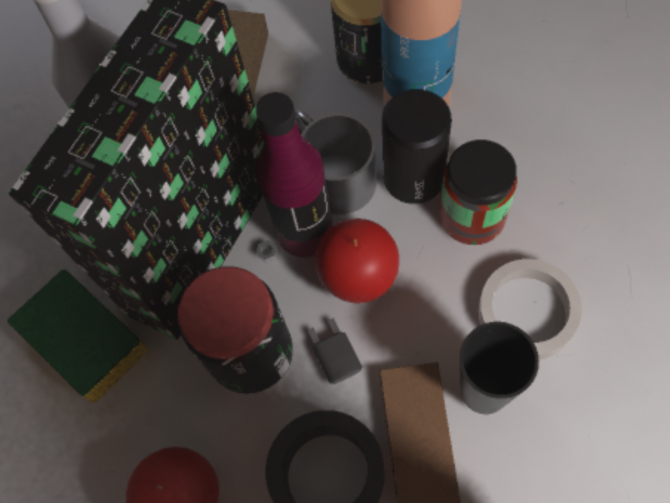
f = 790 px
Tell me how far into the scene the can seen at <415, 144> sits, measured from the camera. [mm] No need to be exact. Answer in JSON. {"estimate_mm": 734}
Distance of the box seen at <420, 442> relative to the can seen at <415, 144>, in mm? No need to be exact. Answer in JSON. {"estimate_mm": 275}
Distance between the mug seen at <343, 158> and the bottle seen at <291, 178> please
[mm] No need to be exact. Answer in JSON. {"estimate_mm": 190}
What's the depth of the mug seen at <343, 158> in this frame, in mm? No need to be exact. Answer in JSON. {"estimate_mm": 868}
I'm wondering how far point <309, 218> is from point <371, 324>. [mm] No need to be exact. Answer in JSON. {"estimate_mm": 128}
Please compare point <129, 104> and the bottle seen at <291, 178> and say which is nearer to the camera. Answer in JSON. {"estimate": "point <129, 104>"}
